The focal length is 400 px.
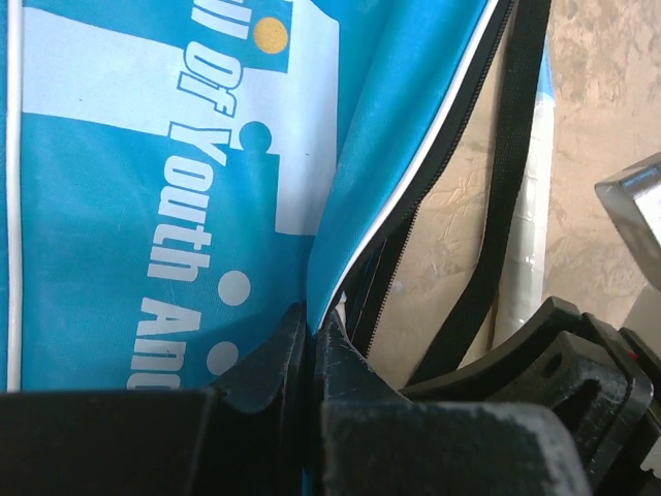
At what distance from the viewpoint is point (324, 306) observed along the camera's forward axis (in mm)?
121

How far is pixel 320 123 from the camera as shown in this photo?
0.495 feet

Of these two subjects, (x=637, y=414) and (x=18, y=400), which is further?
(x=637, y=414)

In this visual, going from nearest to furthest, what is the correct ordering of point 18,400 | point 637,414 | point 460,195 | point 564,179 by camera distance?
point 18,400
point 637,414
point 460,195
point 564,179

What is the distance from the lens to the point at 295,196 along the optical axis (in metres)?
0.149

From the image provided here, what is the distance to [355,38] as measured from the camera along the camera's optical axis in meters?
0.153

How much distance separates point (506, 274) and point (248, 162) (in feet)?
0.608

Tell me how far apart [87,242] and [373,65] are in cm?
11.2

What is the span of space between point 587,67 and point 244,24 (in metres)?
0.279

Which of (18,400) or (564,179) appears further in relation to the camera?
(564,179)

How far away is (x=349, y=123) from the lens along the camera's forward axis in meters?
0.154

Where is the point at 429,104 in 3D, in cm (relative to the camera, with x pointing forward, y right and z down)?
(12.9, 3.0, -4.7)

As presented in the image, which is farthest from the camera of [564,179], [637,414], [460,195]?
[564,179]

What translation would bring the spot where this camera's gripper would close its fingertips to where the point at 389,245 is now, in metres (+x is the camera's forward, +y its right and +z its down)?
(0.049, 0.034, -0.027)

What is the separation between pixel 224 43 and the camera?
0.137m

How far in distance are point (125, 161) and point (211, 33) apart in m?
0.052

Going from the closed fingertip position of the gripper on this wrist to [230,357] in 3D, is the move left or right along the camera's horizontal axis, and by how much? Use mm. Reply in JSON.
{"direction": "left", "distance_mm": 30}

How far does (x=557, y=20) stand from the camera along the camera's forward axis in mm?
271

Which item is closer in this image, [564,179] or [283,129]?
[283,129]

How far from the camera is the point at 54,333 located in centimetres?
12.1

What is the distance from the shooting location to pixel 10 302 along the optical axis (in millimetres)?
116

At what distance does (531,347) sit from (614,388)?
4.8cm

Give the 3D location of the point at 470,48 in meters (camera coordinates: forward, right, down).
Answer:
(0.131, 0.044, -0.067)

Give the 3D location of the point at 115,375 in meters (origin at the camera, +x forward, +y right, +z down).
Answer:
(0.128, -0.071, 0.040)

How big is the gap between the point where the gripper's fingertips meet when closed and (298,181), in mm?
51

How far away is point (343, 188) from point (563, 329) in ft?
0.300

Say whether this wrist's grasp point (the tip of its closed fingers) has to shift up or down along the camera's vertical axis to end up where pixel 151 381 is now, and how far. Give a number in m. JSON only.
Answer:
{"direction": "down", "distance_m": 0.019}
